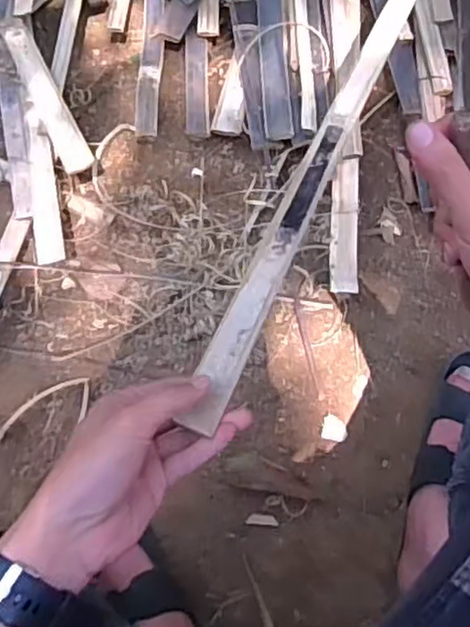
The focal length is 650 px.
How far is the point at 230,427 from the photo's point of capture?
1.472 ft

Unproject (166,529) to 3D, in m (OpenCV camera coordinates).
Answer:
(-0.070, 0.227, 0.808)

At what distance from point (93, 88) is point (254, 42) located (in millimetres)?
237

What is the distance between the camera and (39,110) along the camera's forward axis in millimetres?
805

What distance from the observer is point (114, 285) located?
0.833m

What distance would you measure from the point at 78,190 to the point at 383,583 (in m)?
0.585

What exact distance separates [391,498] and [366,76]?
1.549 ft

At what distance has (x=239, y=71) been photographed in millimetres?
832

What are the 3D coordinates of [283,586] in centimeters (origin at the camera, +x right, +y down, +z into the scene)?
(5.9, 28.1, 77.6)

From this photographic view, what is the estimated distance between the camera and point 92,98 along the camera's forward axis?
0.888 meters

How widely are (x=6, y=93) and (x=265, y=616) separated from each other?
0.693 m

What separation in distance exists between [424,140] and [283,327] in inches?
20.47

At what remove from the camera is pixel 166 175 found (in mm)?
852

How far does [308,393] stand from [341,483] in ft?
0.341

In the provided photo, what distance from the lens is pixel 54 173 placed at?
2.624 feet

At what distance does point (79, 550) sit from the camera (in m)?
0.400

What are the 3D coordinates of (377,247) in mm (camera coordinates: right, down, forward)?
(184, -87, 816)

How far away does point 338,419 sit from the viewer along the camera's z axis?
0.794 m
